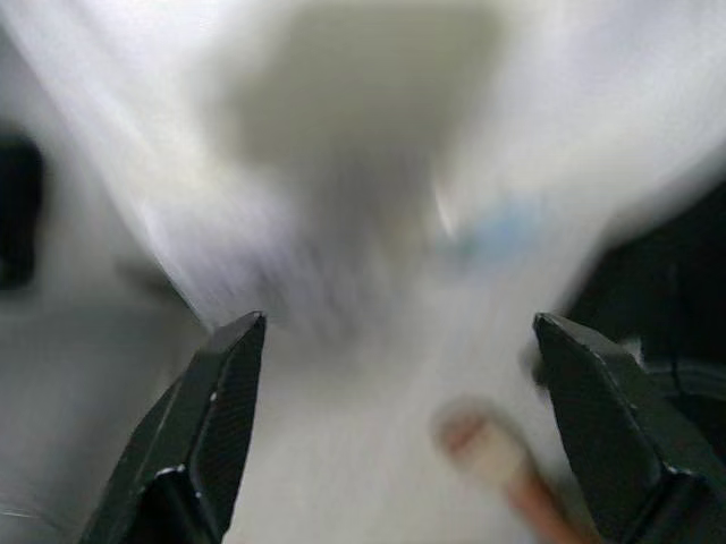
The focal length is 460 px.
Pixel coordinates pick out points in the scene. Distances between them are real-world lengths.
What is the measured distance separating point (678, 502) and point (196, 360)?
0.08 metres

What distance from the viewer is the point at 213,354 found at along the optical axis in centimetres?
8.6

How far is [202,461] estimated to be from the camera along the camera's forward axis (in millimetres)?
70

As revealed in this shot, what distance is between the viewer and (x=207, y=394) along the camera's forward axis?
7.6 cm

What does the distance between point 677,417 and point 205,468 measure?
0.252 ft

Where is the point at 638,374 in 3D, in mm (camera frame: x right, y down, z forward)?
(53, 21, 88)

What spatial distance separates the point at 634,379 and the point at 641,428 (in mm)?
16

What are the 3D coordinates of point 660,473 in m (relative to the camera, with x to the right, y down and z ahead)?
(0.042, 0.029, 0.064)

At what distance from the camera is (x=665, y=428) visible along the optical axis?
0.234ft

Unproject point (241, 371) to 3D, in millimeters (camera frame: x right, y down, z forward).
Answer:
(-23, 20, 88)

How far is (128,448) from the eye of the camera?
7.1 cm

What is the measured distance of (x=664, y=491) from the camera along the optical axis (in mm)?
65

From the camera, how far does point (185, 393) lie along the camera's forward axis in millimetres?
77

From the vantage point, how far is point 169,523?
6.6 centimetres

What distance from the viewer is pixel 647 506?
0.222 ft

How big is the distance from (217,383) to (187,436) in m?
0.01
